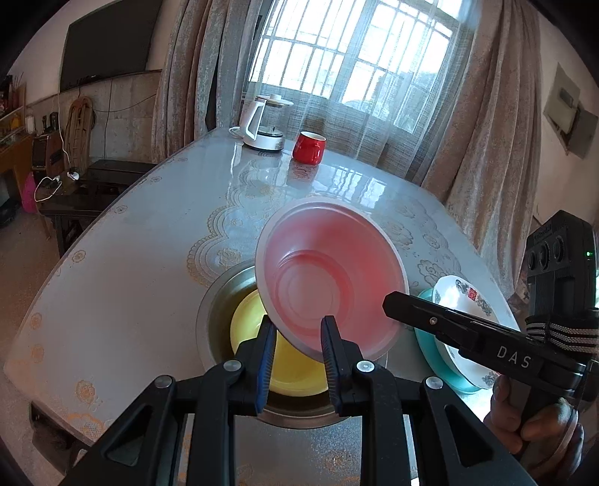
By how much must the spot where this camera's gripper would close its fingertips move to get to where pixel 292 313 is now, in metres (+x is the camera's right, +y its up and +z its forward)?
(-0.004, -0.004, 0.034)

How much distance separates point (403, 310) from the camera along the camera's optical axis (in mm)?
138

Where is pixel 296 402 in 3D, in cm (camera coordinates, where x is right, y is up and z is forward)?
(-0.1, -11.5, 16.0)

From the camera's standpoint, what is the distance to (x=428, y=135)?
3.082ft

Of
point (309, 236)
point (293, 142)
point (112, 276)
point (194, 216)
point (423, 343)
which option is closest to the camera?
point (309, 236)

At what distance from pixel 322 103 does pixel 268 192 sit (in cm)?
83.2

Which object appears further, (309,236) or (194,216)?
(194,216)

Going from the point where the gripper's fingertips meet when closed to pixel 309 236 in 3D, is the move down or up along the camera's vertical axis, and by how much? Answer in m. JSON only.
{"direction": "up", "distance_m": 0.053}

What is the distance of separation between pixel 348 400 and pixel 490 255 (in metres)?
1.448

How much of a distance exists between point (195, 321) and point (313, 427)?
0.521 feet

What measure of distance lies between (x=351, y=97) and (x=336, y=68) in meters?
0.192

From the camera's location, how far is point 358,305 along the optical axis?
0.176 meters

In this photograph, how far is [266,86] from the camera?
0.865m

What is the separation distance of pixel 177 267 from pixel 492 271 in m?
1.562

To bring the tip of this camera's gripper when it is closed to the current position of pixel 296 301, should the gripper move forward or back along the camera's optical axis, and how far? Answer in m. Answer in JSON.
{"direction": "forward", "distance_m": 0.039}

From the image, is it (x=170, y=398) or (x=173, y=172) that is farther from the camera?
(x=173, y=172)

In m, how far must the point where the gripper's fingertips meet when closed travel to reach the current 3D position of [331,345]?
0.039

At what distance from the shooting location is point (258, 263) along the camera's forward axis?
0.400ft

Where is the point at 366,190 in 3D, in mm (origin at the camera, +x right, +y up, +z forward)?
(202, 207, 632)

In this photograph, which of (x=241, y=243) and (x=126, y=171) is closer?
(x=241, y=243)

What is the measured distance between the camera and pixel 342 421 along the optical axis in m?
0.184

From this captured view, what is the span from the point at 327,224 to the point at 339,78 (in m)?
1.206

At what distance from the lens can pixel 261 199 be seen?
42.9cm

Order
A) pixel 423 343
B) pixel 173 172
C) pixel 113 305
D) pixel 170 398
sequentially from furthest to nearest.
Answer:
1. pixel 173 172
2. pixel 423 343
3. pixel 113 305
4. pixel 170 398

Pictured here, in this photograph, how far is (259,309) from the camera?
0.701ft

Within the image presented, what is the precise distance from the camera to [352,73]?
0.881m

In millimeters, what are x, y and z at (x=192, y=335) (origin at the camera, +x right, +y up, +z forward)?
(-108, -77, 209)
